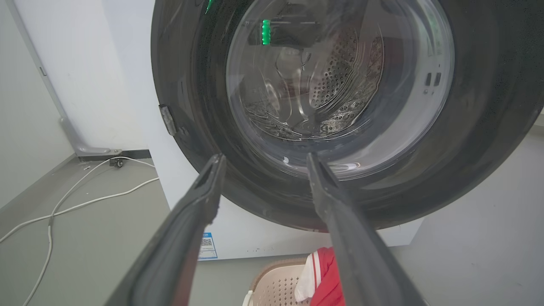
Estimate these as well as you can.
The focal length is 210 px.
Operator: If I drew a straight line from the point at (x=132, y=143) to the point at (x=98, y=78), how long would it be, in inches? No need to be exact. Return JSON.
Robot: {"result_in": 13}
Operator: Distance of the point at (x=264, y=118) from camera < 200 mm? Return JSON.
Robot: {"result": false}
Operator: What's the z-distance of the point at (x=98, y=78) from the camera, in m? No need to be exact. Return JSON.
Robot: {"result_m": 0.86}
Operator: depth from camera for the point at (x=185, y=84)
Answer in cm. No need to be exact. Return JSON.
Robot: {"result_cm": 30}
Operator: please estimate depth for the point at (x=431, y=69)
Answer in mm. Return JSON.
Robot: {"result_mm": 344}
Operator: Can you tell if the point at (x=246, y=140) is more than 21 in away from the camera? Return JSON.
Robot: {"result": false}
